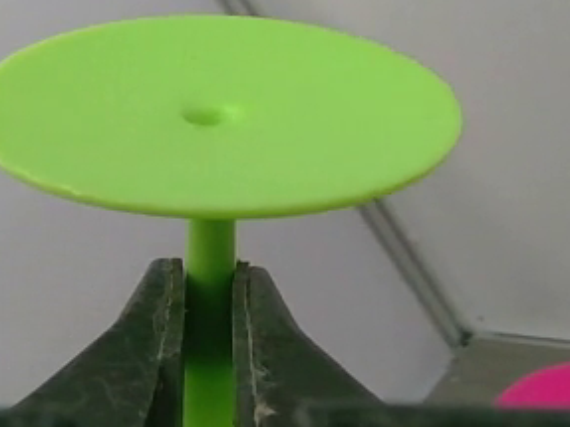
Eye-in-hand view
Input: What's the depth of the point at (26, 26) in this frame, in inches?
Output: Approximately 30.8 in
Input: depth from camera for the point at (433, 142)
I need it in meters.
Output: Approximately 0.114 m
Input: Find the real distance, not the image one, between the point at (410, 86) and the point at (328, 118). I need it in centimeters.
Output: Approximately 1.9 cm
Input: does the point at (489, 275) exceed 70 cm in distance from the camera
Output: Yep
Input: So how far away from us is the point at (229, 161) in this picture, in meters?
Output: Approximately 0.107 m
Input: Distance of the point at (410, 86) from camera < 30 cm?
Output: Yep
